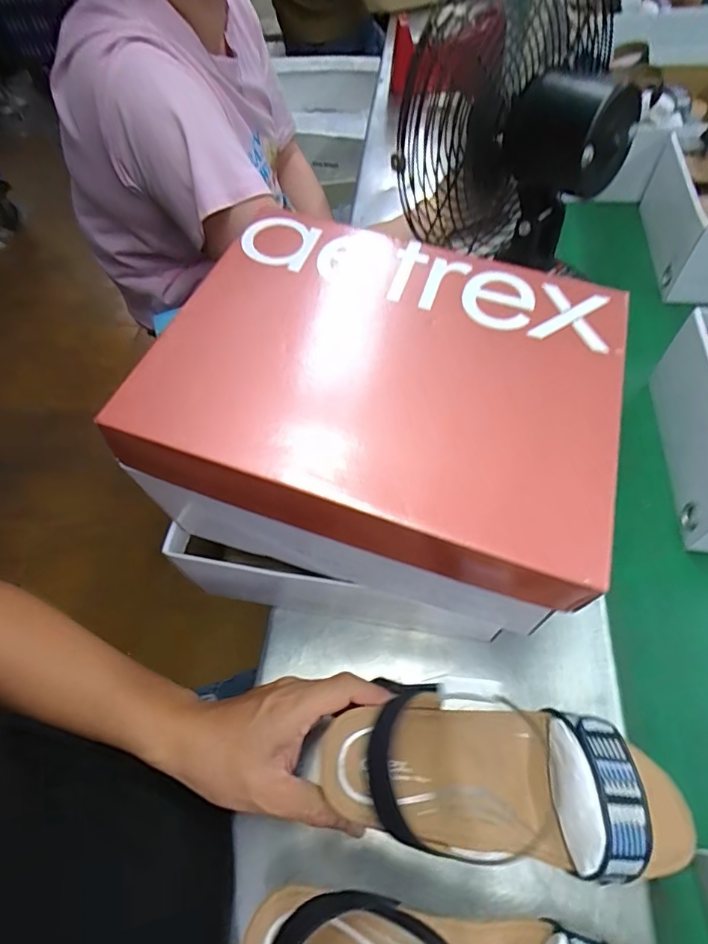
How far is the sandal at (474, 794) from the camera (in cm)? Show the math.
Edges: (310, 733), (696, 848)
Physical span ≈ 24.4 cm
Span in the image = √((696 - 310)² + (848 - 733)²) = 403 px
Focal length ≈ 490 px
Distance = focal length × physical span / span in the image = 490 × 24.4 / 403 = 29.7 cm
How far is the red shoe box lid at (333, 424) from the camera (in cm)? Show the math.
Edges: (101, 410), (615, 529)
Physical span ≈ 32.1 cm
Span in the image = √((615 - 101)² + (529 - 410)²) = 528 px
Distance = focal length × physical span / span in the image = 490 × 32.1 / 528 = 29.8 cm
